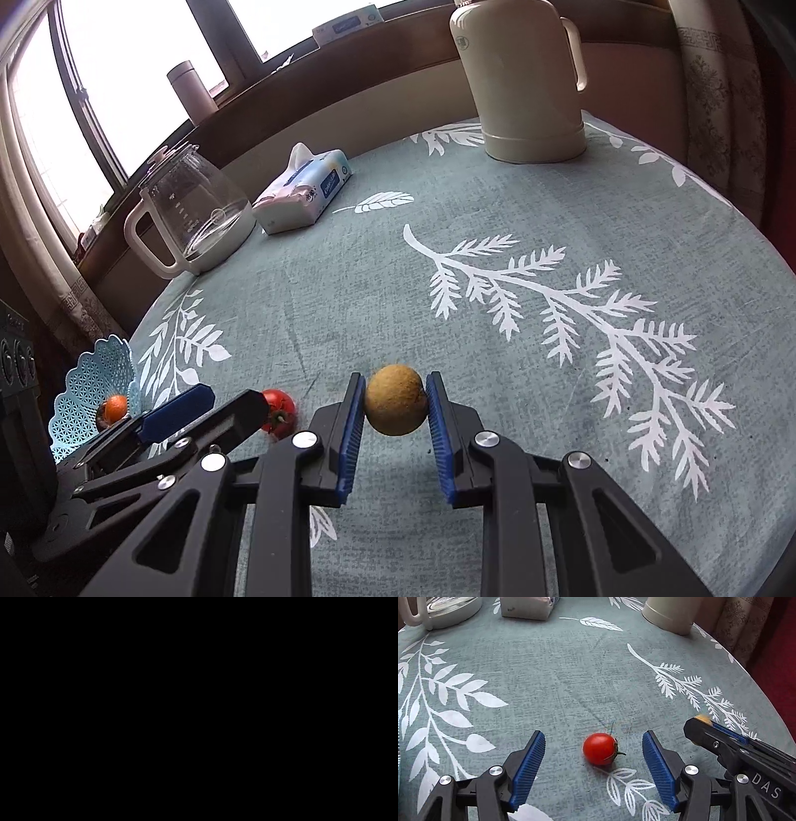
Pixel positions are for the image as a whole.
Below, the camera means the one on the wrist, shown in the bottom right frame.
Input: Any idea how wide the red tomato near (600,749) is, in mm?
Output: 29 mm
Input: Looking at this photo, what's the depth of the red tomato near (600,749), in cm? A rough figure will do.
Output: 14 cm
